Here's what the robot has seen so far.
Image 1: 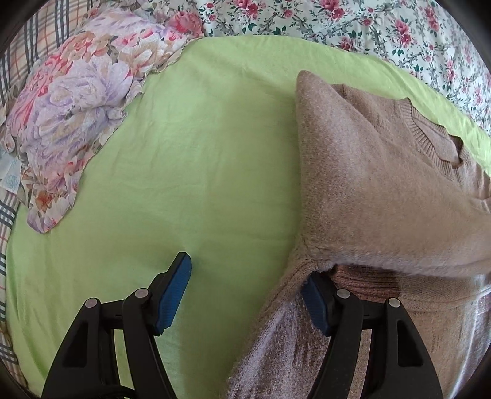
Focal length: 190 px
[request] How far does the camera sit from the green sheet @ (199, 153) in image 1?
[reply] 165 mm
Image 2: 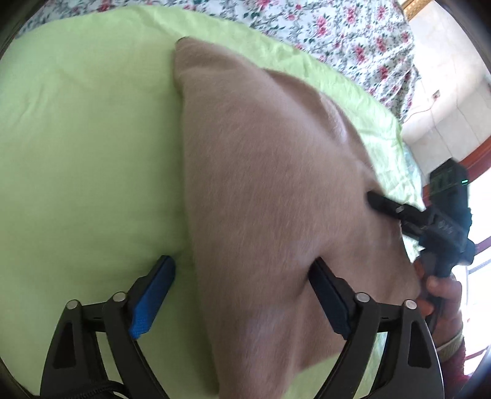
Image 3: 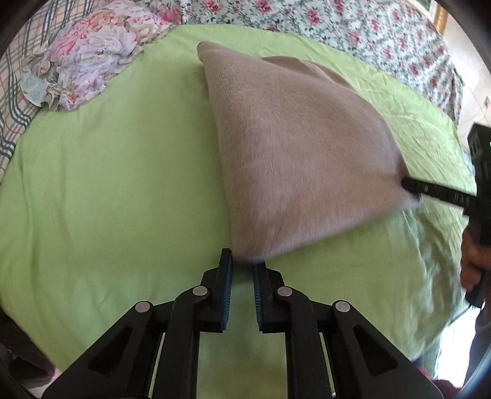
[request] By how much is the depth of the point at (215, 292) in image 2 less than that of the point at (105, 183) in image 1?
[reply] 78 mm
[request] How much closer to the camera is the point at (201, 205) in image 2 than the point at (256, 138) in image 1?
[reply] 74 mm
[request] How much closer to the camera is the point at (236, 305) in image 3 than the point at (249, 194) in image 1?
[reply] 25 mm
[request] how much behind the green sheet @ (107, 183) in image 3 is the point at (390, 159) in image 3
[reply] 27 mm
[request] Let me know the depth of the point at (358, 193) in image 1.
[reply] 107 mm
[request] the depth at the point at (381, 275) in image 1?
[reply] 94 mm
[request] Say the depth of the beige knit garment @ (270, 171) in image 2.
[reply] 97 mm
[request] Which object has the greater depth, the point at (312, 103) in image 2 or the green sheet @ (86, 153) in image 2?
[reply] the point at (312, 103) in image 2
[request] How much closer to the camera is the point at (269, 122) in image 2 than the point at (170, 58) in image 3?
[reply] 176 mm
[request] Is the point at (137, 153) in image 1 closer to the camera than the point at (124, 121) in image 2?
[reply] no
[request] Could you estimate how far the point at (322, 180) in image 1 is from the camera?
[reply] 112 mm
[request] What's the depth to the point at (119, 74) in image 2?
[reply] 115 mm
